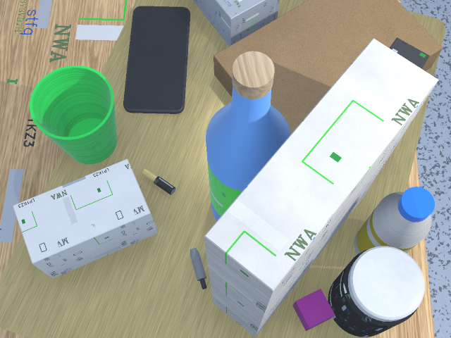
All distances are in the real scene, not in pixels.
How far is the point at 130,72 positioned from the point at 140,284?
270mm

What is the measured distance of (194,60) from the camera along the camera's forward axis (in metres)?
0.78

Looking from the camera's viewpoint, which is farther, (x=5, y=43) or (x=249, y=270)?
(x=5, y=43)

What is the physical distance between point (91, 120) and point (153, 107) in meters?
0.08

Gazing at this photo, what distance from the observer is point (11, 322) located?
652 mm

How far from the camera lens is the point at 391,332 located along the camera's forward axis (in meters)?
0.65

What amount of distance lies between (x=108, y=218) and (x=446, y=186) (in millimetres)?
1063

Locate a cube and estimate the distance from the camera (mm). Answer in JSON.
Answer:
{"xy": [313, 309], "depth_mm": 626}

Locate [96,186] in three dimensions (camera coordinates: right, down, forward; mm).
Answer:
(-136, 18, 629)

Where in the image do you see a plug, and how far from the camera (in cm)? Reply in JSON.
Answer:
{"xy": [198, 267], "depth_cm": 66.3}

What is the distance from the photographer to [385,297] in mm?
541

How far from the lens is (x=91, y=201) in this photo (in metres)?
0.62

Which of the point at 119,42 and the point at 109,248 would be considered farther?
the point at 119,42

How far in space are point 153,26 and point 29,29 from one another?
16.7cm

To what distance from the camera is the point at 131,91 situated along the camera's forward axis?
75.0 centimetres

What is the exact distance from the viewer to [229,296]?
53.9cm

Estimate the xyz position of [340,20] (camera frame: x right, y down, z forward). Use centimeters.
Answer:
(14.3, -18.5, 74.2)

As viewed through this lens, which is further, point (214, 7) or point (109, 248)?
point (214, 7)

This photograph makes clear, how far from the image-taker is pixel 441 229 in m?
1.41
